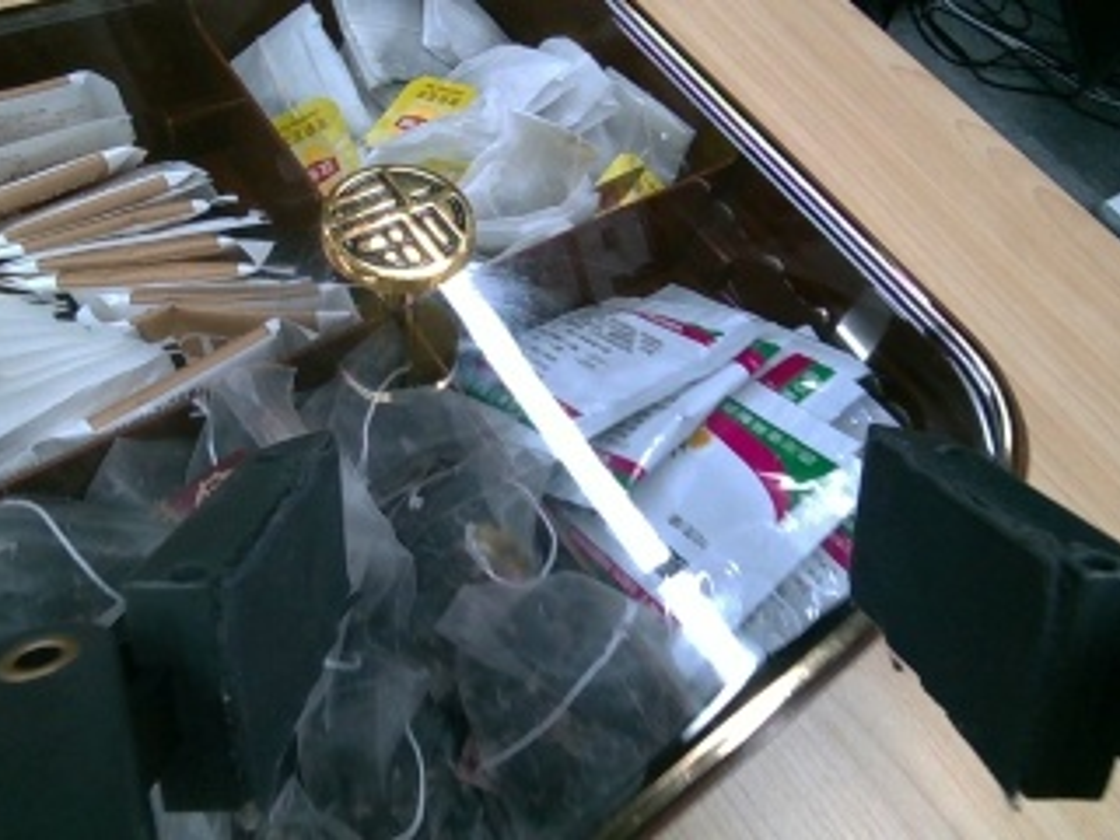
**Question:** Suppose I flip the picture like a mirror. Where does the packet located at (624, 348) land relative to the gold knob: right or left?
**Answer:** left

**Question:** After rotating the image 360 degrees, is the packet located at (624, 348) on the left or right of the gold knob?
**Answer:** right

